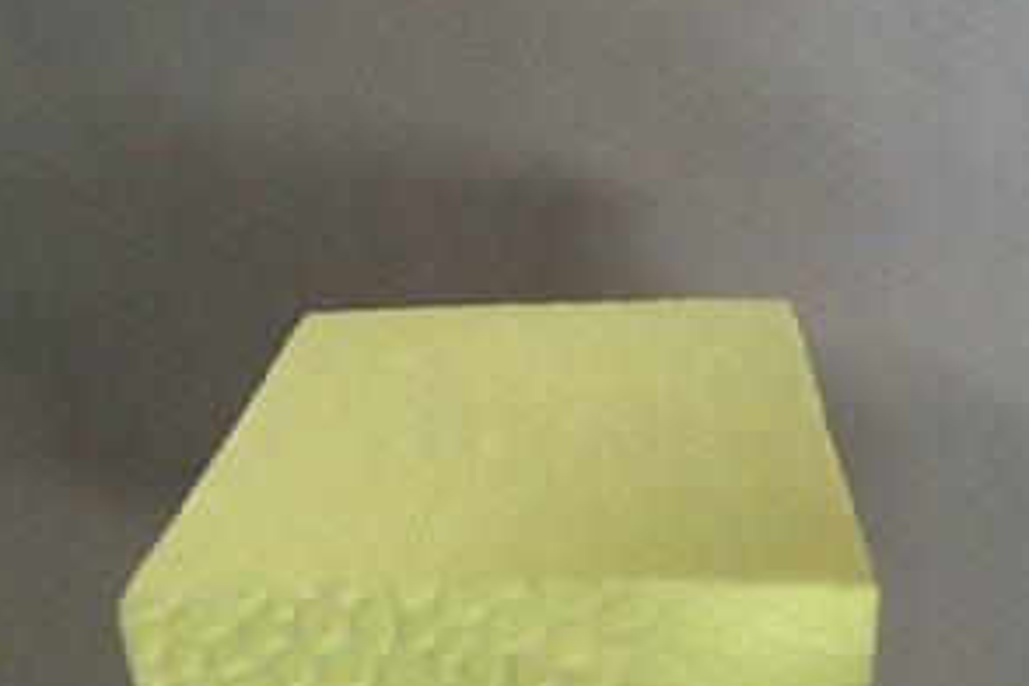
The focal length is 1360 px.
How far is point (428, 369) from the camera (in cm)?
14.3
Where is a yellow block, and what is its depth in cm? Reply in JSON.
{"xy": [502, 631], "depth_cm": 10.5}
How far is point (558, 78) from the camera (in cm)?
21.7
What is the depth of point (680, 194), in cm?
21.8
